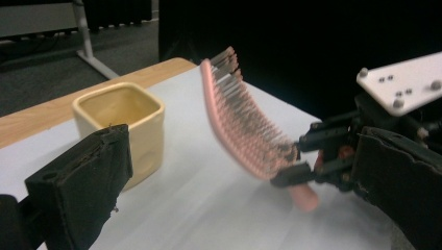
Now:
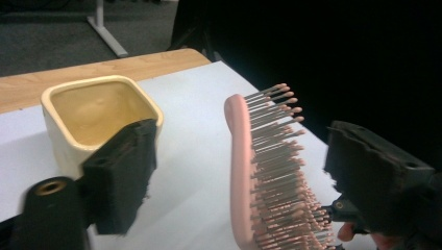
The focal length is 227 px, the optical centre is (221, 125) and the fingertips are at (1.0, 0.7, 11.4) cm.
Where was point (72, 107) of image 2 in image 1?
[94, 112]
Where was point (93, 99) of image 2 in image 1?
[107, 104]
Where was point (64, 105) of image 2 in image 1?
[89, 110]
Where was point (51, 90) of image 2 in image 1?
[78, 99]
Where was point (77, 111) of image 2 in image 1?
[98, 115]
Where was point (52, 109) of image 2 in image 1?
[83, 113]
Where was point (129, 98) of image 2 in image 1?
[135, 99]
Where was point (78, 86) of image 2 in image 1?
[97, 95]
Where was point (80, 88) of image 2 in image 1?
[98, 95]
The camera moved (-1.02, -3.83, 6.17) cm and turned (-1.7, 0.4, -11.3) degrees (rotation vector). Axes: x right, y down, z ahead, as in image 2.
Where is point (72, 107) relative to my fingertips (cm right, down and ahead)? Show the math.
Same point in image 1: (94, 112)
Lens distortion: small
Without the rotation = (94, 112) rotated by (1.7, -0.4, 11.3) degrees = (97, 80)
Disparity in y = 80 - 107 = -27 px
Pixels from centre = 80 - 125 = -45 px
Depth = (focal length * move down - pixels from centre * move ahead) / disparity = (227 * (-3.83) - (-45) * 6.17) / (-27) = (-869.41 - (-277.65)) / (-27) = -591.76 / (-27) = 21.9 cm
Right of the camera = (x - centre x) * depth / focal length = (72 - 221) * 21.9 / 227 = -14.4 cm
Down from the camera = (y - centre y) * depth / focal length = (107 - 125) * 21.9 / 227 = -1.7 cm
From the fingertips = (right, down, depth) - fingertips = (-14.4, -1.7, 21.9) - (1.0, 0.7, 11.4) = (-15.4, -2.4, 10.5) cm
If I closed now, would that point be between the fingertips? no
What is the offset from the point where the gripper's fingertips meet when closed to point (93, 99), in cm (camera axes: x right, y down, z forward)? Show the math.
Same point in image 1: (107, 104)
Lens distortion: small
Without the rotation = (107, 104) rotated by (1.7, -0.4, 11.3) degrees = (112, 75)
Disparity in y = 75 - 99 = -24 px
Pixels from centre = 75 - 125 = -50 px
Depth = (focal length * move down - pixels from centre * move ahead) / disparity = (227 * (-3.83) - (-50) * 6.17) / (-24) = (-869.41 - (-308.5)) / (-24) = -560.91 / (-24) = 23.4 cm
Right of the camera = (x - centre x) * depth / focal length = (93 - 221) * 23.4 / 227 = -13.2 cm
Down from the camera = (y - centre y) * depth / focal length = (99 - 125) * 23.4 / 227 = -2.7 cm
From the fingertips = (right, down, depth) - fingertips = (-13.2, -2.7, 23.4) - (1.0, 0.7, 11.4) = (-14.2, -3.4, 12.0) cm
If I closed now, would that point be between the fingertips? no
